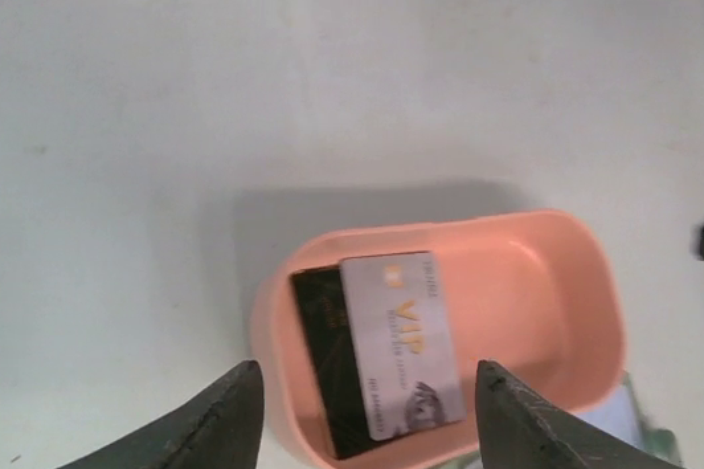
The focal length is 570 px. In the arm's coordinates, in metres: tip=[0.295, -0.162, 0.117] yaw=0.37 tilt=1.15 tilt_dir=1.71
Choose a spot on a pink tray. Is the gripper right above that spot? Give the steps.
Pink tray: at (522, 260)
Where the gripper would land: (252, 396)
Gap right in the picture ≈ 0.150 m
Gap up in the picture ≈ 0.079 m
Picture right, in the arm's axes = (cos(yaw), sin(yaw)) = (cos(0.37), sin(0.37)) = (0.932, 0.362)
Picture up, in the arm's axes = (-sin(yaw), cos(yaw)) = (-0.362, 0.932)
Move = gap right * picture right + gap up * picture up = 0.150 * (0.932, 0.362) + 0.079 * (-0.362, 0.932) = (0.111, 0.128) m
Goal = tip + move = (0.295, -0.162) + (0.111, 0.128) = (0.406, -0.034) m
Length of the move = sqrt(0.111^2 + 0.128^2) = 0.169 m
Lined up (within 0.02 m)? 0.169 >= 0.02, so no
